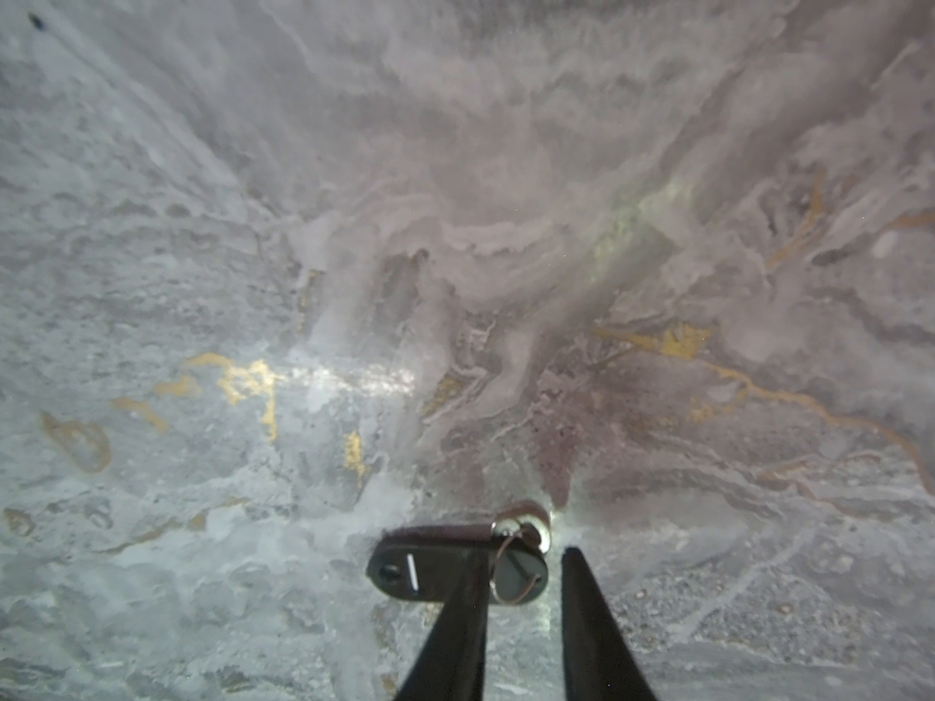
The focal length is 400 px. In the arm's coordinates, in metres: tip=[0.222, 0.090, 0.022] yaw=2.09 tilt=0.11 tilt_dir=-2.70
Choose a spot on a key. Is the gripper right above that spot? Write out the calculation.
Key: at (438, 570)
Spot straight below the gripper: (517, 529)
Error right in the image ≈ -0.021 m
Error up in the image ≈ -0.011 m
Image right, in the arm's axes = (cos(yaw), sin(yaw)) = (cos(2.09), sin(2.09)) = (-0.496, 0.868)
Image up, in the arm's axes = (-sin(yaw), cos(yaw)) = (-0.868, -0.496)
Move = error right * image right + error up * image up = -0.021 * (-0.496, 0.868) + (-0.011) * (-0.868, -0.496) = (0.020, -0.013) m
Target = tip + move = (0.222, 0.090) + (0.020, -0.013) = (0.242, 0.077) m
Distance to move = sqrt(0.020^2 + (-0.013)^2) = 0.024 m
Lined up (within 0.02 m)? 0.024 >= 0.02, so no
